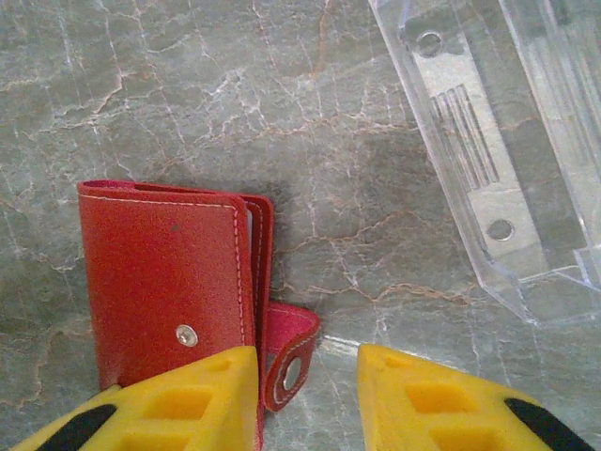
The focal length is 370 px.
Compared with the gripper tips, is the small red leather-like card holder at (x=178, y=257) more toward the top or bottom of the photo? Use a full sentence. The small red leather-like card holder at (x=178, y=257) is nearer the top of the photo than the gripper tips.
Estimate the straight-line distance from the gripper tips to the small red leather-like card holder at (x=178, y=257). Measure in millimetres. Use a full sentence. Right now, the small red leather-like card holder at (x=178, y=257) is 58 millimetres from the gripper tips.
